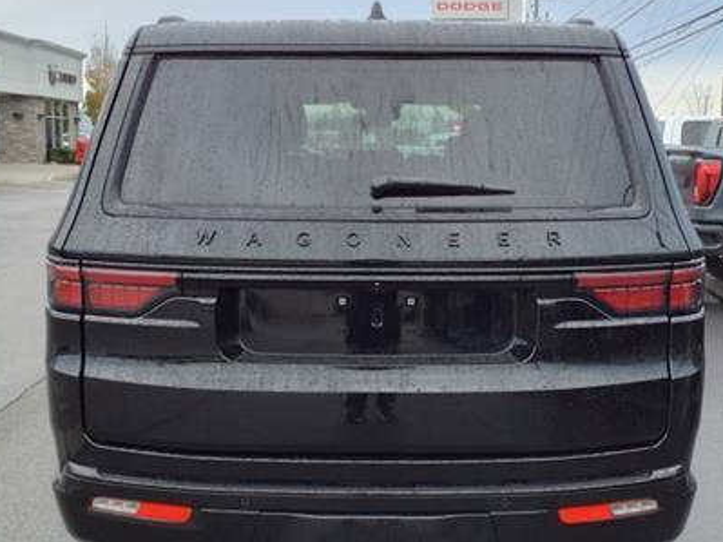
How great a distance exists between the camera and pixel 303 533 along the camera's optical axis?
224cm

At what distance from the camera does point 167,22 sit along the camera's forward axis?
2635 millimetres

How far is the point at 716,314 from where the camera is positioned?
7.91 meters

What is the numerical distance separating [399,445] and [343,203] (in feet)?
2.22

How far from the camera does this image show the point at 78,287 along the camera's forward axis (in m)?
2.30

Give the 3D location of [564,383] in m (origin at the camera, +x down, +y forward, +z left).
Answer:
(0.30, 2.23, -0.55)

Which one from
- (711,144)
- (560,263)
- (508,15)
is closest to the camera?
(560,263)

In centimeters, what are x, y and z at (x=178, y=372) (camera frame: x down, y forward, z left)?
(27, 225, 49)

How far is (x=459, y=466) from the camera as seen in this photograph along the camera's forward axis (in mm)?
2246

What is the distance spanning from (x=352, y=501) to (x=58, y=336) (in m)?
0.93

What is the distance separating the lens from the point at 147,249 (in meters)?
2.25

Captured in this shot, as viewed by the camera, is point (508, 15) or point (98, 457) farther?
point (508, 15)

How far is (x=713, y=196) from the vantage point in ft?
26.5

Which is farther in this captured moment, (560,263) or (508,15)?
(508,15)

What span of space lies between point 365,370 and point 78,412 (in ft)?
2.61

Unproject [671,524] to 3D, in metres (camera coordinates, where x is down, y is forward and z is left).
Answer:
(0.73, 2.35, -0.89)

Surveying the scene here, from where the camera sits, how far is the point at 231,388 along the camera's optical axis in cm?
223

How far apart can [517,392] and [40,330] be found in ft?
19.2

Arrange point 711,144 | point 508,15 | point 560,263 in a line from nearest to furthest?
point 560,263 → point 711,144 → point 508,15

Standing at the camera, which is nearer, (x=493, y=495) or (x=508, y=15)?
(x=493, y=495)

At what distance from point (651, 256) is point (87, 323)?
1.56 m

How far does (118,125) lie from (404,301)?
972 millimetres

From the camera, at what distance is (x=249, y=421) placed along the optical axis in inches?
88.0
